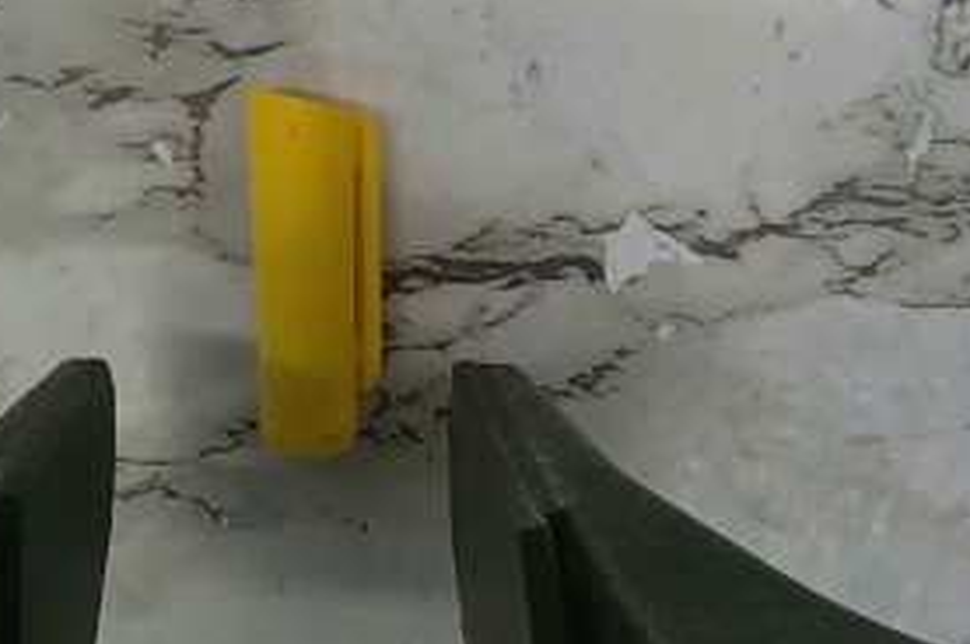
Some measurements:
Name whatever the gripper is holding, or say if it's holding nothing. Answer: Nothing; the gripper is open
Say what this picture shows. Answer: A yellow pen-cap-like object with a clip lies on a pale, dark-veined surface between two dark gripper fingers, with a few white scraps nearby.
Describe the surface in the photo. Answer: A whitish, marble-like surface with dark veins
